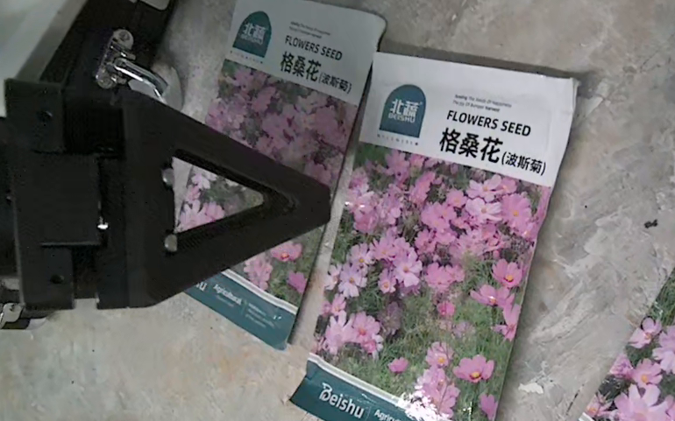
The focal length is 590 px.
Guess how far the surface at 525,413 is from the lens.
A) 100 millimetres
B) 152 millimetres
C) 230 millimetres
C) 230 millimetres
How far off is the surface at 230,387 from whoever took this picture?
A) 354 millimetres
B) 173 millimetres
A) 354 millimetres
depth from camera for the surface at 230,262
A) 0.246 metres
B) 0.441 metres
A) 0.246 metres
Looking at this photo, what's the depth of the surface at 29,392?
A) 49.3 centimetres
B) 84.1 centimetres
A) 49.3 centimetres
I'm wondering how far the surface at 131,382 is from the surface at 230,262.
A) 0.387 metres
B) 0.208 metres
B) 0.208 metres
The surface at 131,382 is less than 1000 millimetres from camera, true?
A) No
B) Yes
B) Yes
